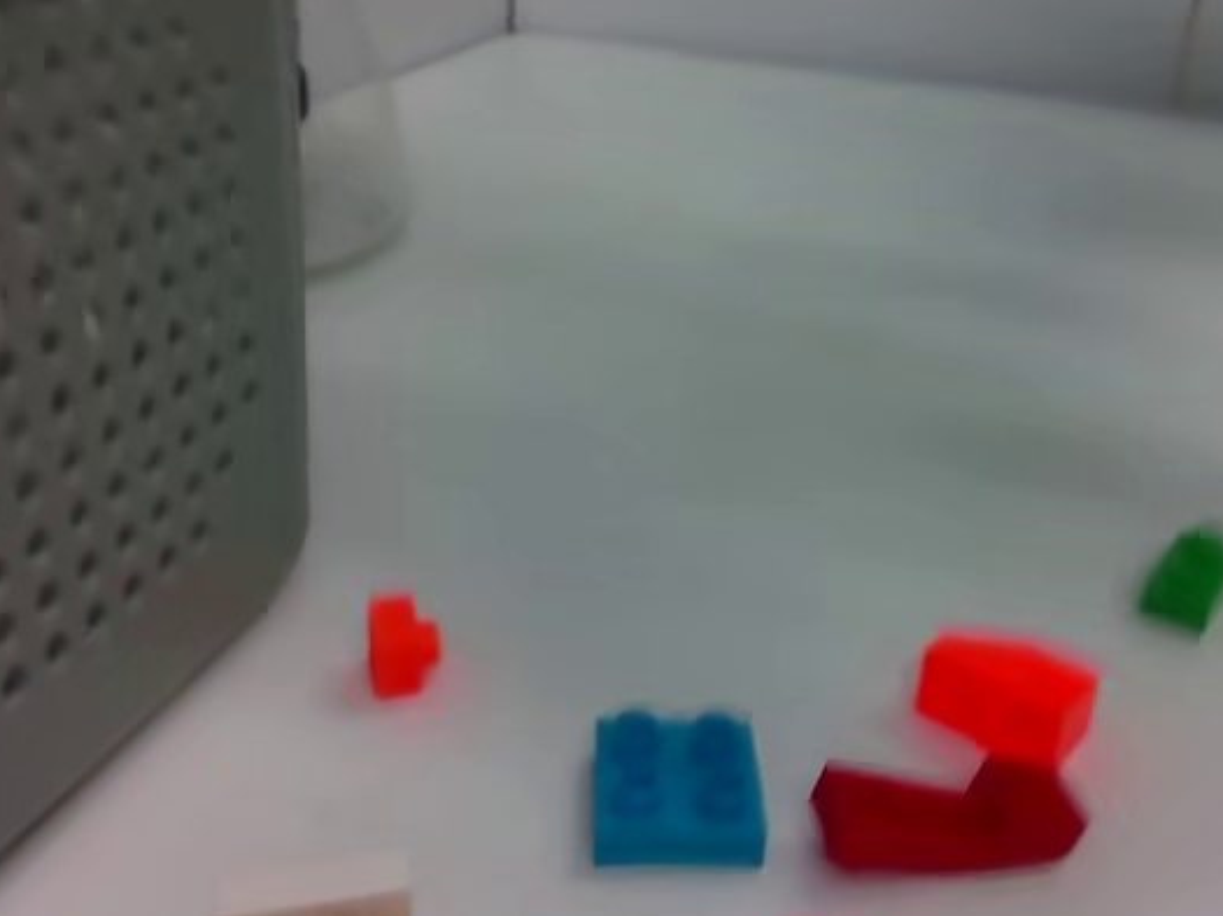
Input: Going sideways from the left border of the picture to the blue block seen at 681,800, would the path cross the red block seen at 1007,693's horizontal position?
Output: no
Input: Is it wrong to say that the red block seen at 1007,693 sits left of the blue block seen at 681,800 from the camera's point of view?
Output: yes
